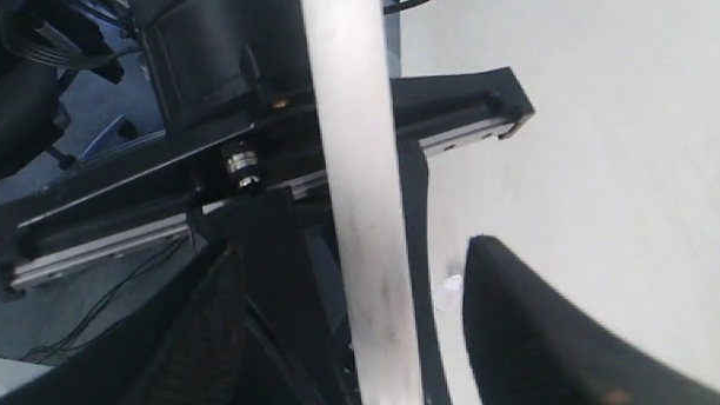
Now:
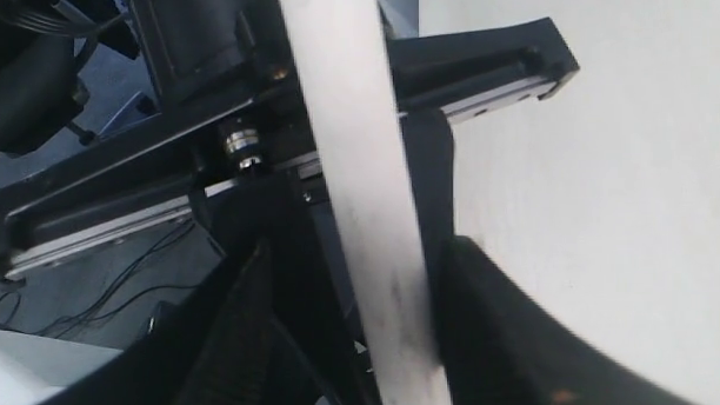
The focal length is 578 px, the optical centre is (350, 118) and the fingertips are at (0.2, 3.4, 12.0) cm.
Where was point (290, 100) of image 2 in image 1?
[288, 127]
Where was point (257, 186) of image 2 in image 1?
[254, 203]
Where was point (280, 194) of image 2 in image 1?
[276, 210]
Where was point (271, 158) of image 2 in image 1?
[266, 180]
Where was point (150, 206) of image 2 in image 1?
[149, 223]
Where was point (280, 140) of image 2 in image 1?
[275, 164]
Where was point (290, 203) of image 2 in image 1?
[284, 218]
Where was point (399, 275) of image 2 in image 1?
[389, 277]
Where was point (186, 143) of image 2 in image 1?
[187, 164]
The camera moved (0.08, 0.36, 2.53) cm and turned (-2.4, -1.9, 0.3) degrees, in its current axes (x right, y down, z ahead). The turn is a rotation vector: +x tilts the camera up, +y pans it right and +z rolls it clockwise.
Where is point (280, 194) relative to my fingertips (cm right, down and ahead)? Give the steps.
Same point in image 1: (276, 210)
Lens distortion: small
With the camera's turn undone = (276, 210) rotated by (2.4, 1.9, -0.3) degrees = (296, 185)
Parallax in x = 296 − 280 = 16 px
Pixels from centre = 296 − 350 = -54 px
Depth = (focal length × move right − pixels from centre × move ahead) / parallax = (578 × 0.08 − (-54) × 2.53) / 16 = (46.24 − (-136.62)) / 16 = 182.86 / 16 = 11.4 cm
Right of the camera = (x − centre x) × depth / focal length = (280 − 350) × 11.4 / 578 = -1.4 cm
Down from the camera = (y − centre y) × depth / focal length = (194 − 118) × 11.4 / 578 = 1.5 cm
Offset = (right, down, depth) − fingertips = (-1.4, 1.5, 11.4) − (0.2, 3.4, 12.0) = (-1.6, -1.9, -0.6) cm
Would closing now pinch that exact spot? no
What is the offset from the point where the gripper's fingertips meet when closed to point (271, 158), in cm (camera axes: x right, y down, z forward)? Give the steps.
Same point in image 1: (266, 180)
Lens distortion: small
With the camera's turn undone = (266, 180) rotated by (2.4, 1.9, -0.3) degrees = (286, 156)
Parallax in x = 286 − 271 = 15 px
Pixels from centre = 286 − 350 = -64 px
Depth = (focal length × move right − pixels from centre × move ahead) / parallax = (578 × 0.08 − (-64) × 2.53) / 15 = (46.24 − (-161.92)) / 15 = 208.16 / 15 = 13.9 cm
Right of the camera = (x − centre x) × depth / focal length = (271 − 350) × 13.9 / 578 = -1.9 cm
Down from the camera = (y − centre y) × depth / focal length = (158 − 118) × 13.9 / 578 = 1.0 cm
Offset = (right, down, depth) − fingertips = (-1.9, 1.0, 13.9) − (0.2, 3.4, 12.0) = (-2.1, -2.4, 1.9) cm
Would closing now pinch that exact spot? no
